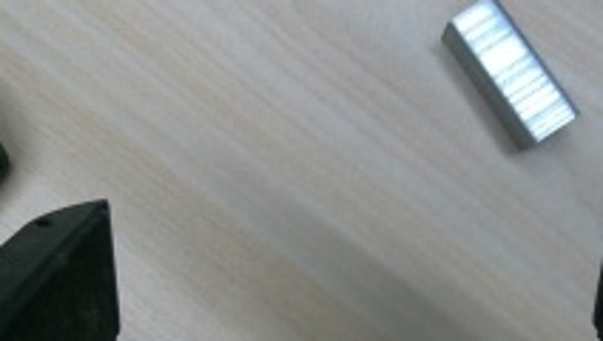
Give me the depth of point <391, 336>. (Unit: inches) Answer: 5.6
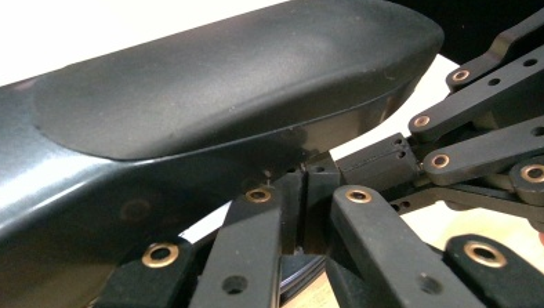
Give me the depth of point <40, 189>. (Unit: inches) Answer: 1.7
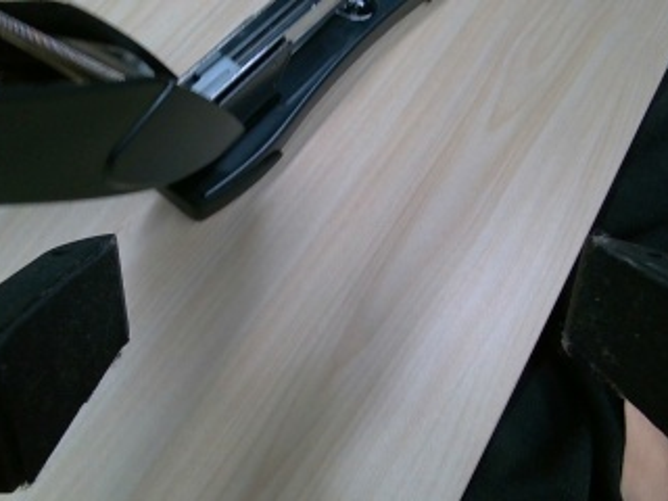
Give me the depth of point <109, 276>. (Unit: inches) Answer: 3.3
